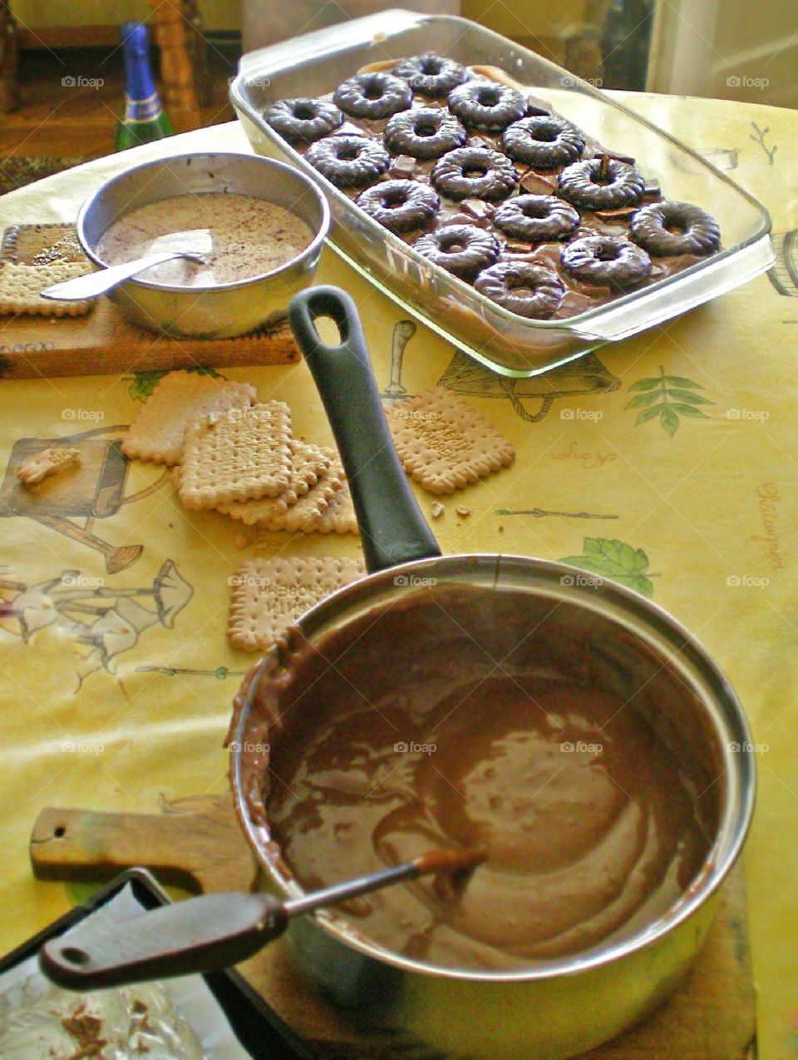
Please give distance of the rectangular cracker located at (281, 595) from the small metal bowl located at (216, 297). In centimeters, please. No need to be exact. Tell me briefly. Just about 19 cm.
For this image, is the rectangular cracker located at (281, 595) less than 100 cm away from the camera? Return a boolean. true
Which is the more faraway one, the chocolate ring cookie located at (522, 289) or the spoon in chocolate located at (211, 929)? Tell me briefly. The chocolate ring cookie is more distant.
Depth ordering question: the point at (110, 524) in front of the point at (406, 146) relative to the camera? Return a boolean. true
Does the camera see the point at (500, 102) at a greater distance than the small metal bowl? Return a boolean. true
From the viewpoint of this shot, is the point at (346, 153) under 50 cm away? Return a boolean. false
Give the 3D distance separating the point at (110, 524) and the spoon in chocolate located at (211, 929). In centimeters, please. No need to be exact. Tell me briefly. About 30 cm apart.
